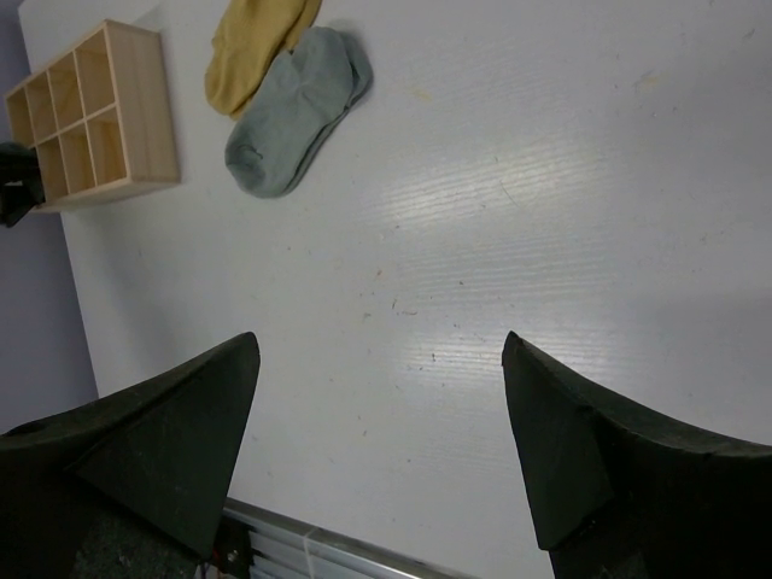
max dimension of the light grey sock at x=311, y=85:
16 cm
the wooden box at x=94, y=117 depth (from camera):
51 cm
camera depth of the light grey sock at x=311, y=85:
36 cm
